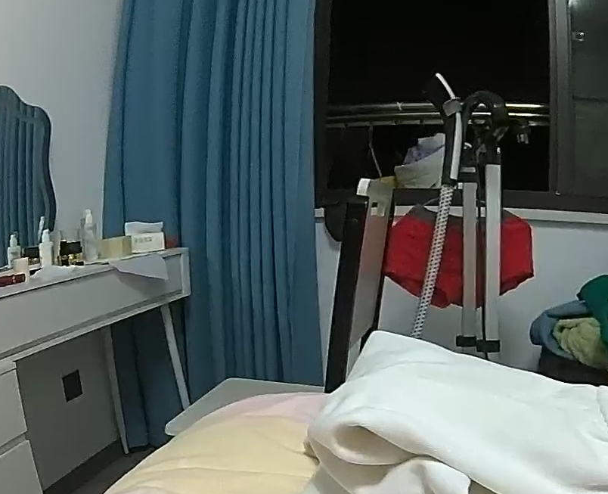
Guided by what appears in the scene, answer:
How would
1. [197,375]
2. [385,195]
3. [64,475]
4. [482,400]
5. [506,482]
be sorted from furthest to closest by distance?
[197,375] → [64,475] → [385,195] → [482,400] → [506,482]

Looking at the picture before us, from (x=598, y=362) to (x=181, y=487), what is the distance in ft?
4.15

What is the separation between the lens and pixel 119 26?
2.17m

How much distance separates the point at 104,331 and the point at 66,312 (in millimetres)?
743

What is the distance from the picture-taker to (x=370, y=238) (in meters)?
1.21

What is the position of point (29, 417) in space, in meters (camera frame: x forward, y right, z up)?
(1.677, -0.941, -0.501)

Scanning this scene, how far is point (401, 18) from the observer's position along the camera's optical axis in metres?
2.11

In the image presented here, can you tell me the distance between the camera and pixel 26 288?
1241 mm

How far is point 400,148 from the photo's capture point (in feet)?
7.30

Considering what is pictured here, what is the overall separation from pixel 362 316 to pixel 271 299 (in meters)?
0.79

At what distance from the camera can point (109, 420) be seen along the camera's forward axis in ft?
6.83

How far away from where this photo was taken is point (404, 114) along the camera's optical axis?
217.1cm

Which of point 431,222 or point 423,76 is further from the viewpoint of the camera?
point 423,76

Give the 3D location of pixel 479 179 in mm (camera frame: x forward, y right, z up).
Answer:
(1295, 405, 168)

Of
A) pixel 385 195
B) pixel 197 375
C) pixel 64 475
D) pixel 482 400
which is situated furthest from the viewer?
pixel 197 375

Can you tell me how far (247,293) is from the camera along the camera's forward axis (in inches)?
79.51

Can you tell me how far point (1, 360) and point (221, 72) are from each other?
128.6 cm

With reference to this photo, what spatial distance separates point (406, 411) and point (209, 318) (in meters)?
1.73

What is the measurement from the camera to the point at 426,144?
2187mm

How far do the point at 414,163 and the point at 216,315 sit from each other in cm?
96.1

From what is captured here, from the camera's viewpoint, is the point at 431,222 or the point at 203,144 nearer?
the point at 431,222

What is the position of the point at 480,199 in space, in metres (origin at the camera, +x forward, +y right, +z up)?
(1.337, 0.423, 0.125)

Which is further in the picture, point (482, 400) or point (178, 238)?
point (178, 238)
